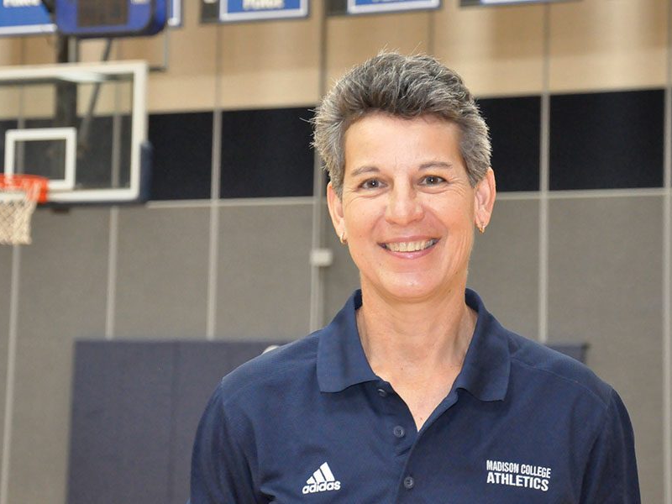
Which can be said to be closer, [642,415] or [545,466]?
[545,466]

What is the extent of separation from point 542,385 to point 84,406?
26.3 ft

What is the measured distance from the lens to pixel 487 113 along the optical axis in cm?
888

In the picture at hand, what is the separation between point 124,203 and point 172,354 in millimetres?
2167

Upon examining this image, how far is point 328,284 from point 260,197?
1.01 meters

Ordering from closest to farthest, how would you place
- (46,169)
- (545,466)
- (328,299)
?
(545,466)
(46,169)
(328,299)

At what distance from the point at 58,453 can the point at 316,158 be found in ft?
11.8

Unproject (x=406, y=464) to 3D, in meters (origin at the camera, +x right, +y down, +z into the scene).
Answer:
(0.13, 0.38, 1.92)

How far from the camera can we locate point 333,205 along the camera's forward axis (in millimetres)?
2137

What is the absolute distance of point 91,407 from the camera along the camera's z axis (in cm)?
949

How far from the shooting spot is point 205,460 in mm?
2101

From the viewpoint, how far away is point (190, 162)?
9700 mm

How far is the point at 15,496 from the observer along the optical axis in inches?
387

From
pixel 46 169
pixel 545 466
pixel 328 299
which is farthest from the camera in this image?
pixel 328 299

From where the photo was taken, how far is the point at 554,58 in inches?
345

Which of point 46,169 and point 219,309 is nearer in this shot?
point 46,169

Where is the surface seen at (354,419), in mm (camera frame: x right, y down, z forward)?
(35, 315, 2002)

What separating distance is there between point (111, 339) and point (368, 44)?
3478 millimetres

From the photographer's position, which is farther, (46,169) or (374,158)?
(46,169)

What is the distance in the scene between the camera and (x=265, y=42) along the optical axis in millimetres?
9631

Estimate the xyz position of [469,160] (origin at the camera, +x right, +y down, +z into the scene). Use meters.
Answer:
(0.25, -0.17, 2.02)

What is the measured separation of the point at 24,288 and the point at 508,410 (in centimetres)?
864

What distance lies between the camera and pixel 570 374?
6.79 ft
